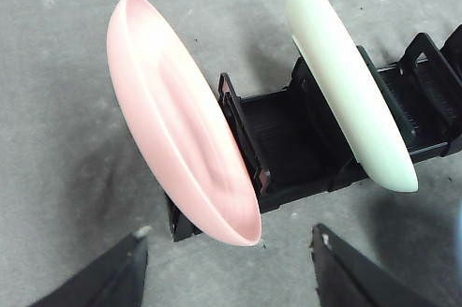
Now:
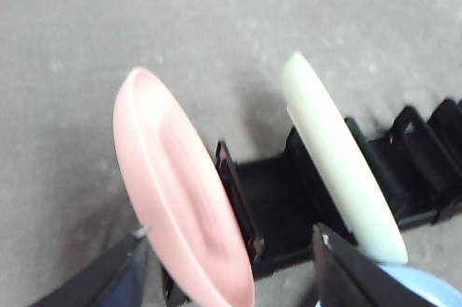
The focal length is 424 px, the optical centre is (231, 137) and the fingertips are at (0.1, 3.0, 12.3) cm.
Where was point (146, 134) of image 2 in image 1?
[143, 67]
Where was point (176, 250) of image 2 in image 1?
[182, 183]
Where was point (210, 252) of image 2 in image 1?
[216, 185]
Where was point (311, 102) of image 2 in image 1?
[319, 24]
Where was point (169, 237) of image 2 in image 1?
[174, 170]
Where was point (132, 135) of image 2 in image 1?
[129, 67]
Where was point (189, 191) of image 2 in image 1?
[192, 125]
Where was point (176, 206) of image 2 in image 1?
[180, 141]
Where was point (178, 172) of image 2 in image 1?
[180, 106]
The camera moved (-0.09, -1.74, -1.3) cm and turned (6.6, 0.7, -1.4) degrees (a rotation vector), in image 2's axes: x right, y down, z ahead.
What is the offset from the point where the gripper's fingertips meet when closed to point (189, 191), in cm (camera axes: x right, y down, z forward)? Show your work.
In image 1: (192, 125)
Lens distortion: small
With the camera's turn undone = (192, 125) rotated by (-6.6, -0.7, 1.4) degrees = (186, 173)
Parallax in y = 173 − 191 = -18 px
Pixels from centre = 173 − 137 = 36 px
Depth = (focal length × move down − pixels from centre × move ahead) ÷ parallax = (424 × (-1.74) − 36 × (-1.3)) ÷ (-18) = (-737.76 − (-46.8)) ÷ (-18) = -690.96 ÷ (-18) = 38.4 cm
Right of the camera = (x − centre x) × depth ÷ focal length = (189 − 231) × 38.4 ÷ 424 = -3.8 cm
Down from the camera = (y − centre y) × depth ÷ focal length = (191 − 137) × 38.4 ÷ 424 = 4.9 cm
Offset = (right, down, depth) − fingertips = (-3.8, 4.9, 38.4) − (0.1, 3.0, 12.3) = (-3.9, 1.9, 26.1) cm
Between the fingers? no
